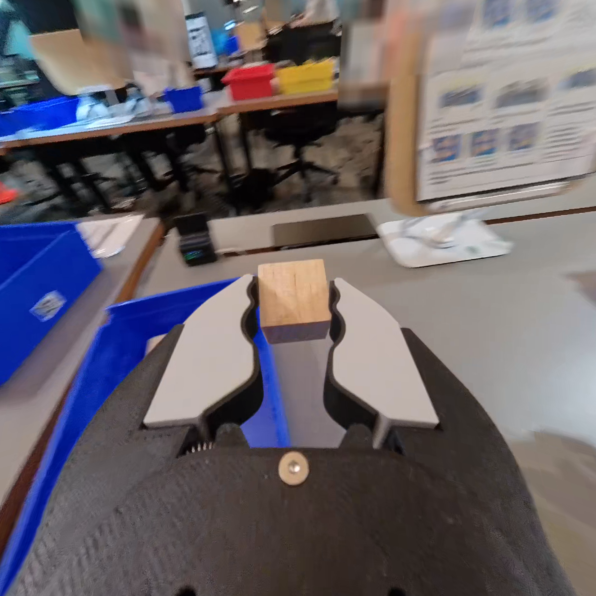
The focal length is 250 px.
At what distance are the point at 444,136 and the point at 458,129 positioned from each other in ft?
0.065

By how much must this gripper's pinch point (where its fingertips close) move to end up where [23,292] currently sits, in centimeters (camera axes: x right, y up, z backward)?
(-41.1, -0.1, -23.1)

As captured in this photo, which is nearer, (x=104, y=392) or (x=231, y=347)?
(x=231, y=347)

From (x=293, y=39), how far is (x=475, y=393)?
2.668 m

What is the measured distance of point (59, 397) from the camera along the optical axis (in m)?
0.340

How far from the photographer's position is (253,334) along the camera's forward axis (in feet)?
0.338

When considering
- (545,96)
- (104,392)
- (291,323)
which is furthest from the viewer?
(545,96)

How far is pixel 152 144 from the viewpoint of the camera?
153.9 centimetres

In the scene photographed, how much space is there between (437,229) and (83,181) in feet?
8.061

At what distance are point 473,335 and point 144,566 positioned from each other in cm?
46.1

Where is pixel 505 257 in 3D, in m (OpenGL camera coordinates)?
(0.417, 0.082, -0.503)

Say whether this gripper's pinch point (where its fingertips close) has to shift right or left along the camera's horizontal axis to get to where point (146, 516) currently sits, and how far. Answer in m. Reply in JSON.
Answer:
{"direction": "left", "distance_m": 0.025}

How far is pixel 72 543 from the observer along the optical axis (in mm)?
43

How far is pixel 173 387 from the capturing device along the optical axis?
2.77 inches

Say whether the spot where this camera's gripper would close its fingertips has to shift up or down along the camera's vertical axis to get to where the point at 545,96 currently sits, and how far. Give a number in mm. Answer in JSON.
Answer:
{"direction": "up", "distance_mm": 273}

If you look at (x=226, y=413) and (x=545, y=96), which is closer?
(x=226, y=413)

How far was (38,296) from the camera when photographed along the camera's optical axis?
1.307ft

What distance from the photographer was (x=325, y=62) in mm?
1404

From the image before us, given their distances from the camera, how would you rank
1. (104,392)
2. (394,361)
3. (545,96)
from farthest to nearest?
1. (545,96)
2. (104,392)
3. (394,361)

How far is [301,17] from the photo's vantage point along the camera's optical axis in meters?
2.855

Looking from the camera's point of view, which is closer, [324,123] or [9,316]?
[9,316]

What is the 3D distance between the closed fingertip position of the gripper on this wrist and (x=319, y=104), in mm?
1865

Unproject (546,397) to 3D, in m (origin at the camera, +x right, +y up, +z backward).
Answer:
(0.320, -0.128, -0.322)

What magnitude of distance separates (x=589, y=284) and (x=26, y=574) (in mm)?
686

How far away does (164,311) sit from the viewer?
1.223 feet

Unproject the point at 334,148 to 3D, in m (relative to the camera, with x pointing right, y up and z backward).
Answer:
(0.437, 1.807, -3.023)

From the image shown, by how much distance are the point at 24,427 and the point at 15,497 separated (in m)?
0.078
